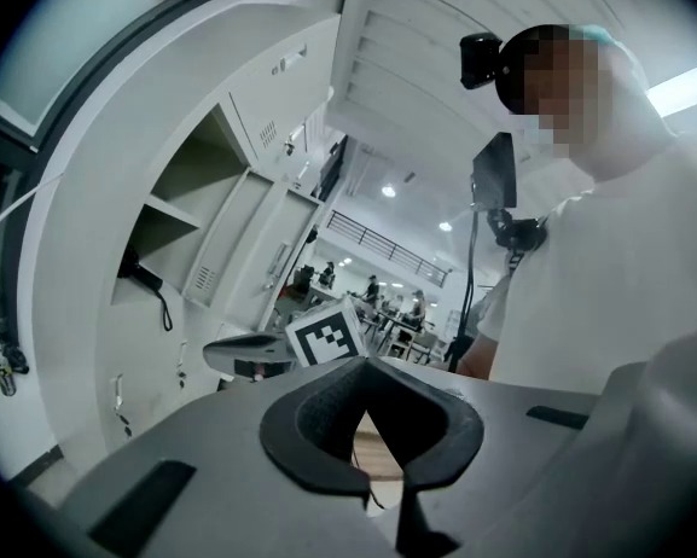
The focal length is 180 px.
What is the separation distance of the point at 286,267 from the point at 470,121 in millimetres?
1917

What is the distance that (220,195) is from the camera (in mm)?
454

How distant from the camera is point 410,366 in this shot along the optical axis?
0.300 ft

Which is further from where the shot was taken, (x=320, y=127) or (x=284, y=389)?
(x=320, y=127)

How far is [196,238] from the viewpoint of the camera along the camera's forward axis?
44.3cm

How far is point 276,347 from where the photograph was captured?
20.4 centimetres

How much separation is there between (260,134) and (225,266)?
14.91 inches

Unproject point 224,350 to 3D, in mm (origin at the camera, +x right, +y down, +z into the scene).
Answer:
(-150, 88, 191)

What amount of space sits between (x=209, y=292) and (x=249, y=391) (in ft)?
1.68

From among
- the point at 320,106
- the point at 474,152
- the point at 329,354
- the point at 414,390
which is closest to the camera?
the point at 414,390

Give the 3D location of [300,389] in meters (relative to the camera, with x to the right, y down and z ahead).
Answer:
(-0.021, 0.048, 0.072)

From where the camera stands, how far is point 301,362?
172 mm

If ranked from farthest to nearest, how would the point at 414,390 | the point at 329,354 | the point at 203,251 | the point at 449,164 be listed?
1. the point at 449,164
2. the point at 203,251
3. the point at 329,354
4. the point at 414,390

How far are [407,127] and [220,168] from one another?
6.073ft

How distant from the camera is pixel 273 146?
0.49 metres

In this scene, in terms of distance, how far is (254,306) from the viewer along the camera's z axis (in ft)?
1.54

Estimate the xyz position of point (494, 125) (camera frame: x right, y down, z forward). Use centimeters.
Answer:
(124.0, -131.1, 97.7)

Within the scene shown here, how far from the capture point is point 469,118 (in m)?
1.06

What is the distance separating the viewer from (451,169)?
1677 mm

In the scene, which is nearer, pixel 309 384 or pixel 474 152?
pixel 309 384

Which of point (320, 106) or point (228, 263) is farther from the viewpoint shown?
point (320, 106)

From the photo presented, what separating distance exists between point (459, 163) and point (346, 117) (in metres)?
1.32

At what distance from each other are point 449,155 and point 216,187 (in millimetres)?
2086
